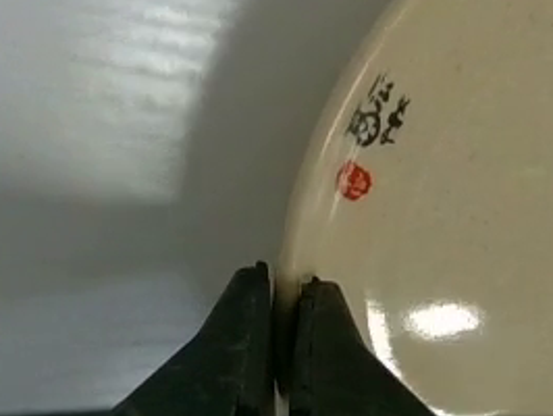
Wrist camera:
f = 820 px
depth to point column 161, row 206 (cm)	16
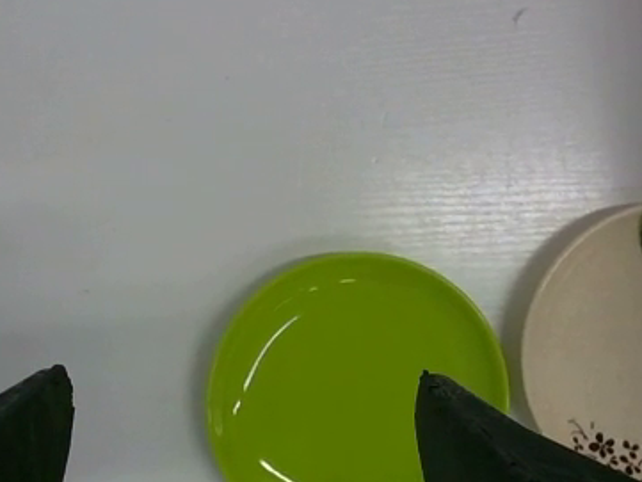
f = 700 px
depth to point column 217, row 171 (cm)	35
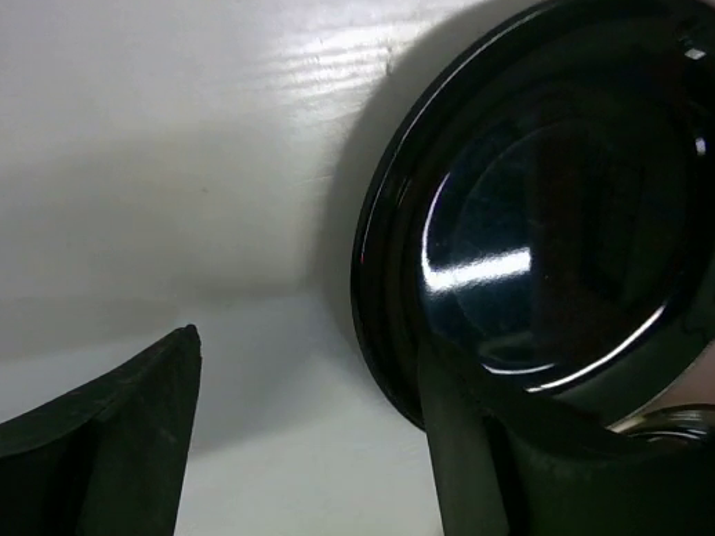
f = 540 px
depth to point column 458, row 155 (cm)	16
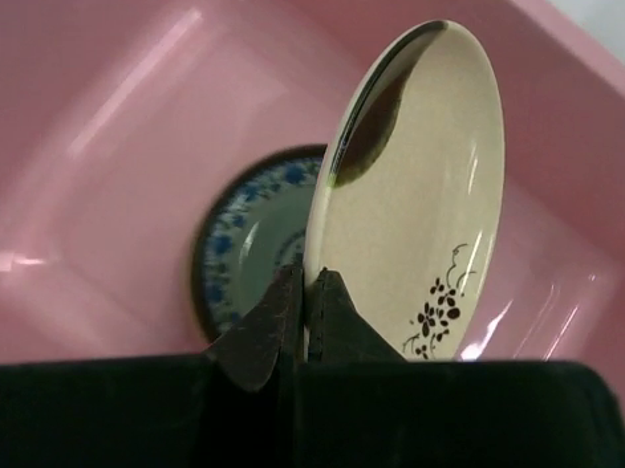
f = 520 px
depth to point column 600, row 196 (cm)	32
